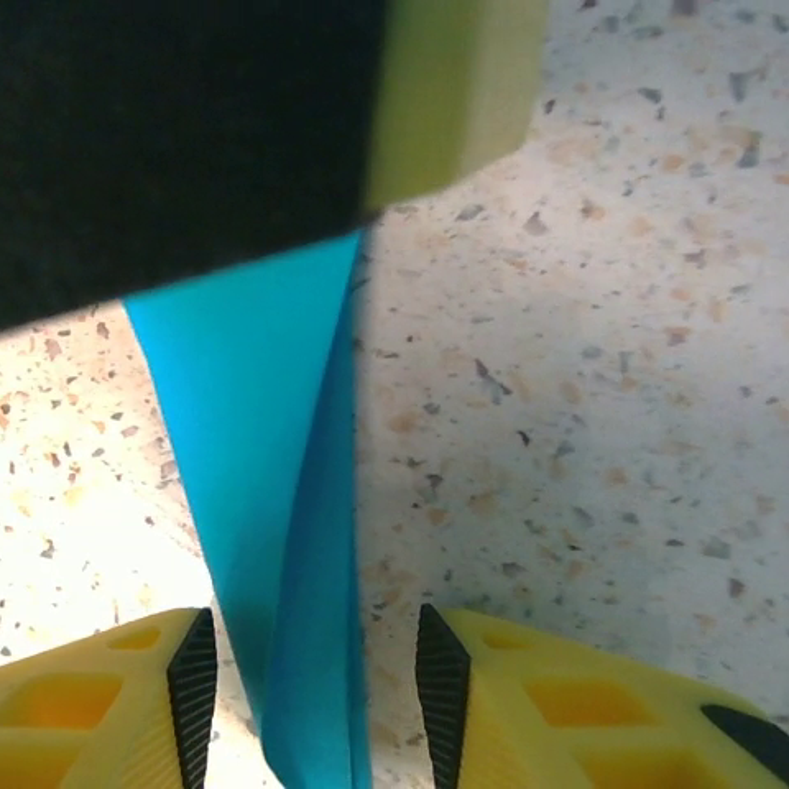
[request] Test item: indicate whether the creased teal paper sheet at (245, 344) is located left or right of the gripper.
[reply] left
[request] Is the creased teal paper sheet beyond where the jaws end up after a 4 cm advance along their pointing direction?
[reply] no
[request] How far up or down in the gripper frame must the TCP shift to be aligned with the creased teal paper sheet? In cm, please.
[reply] up: 3.7 cm
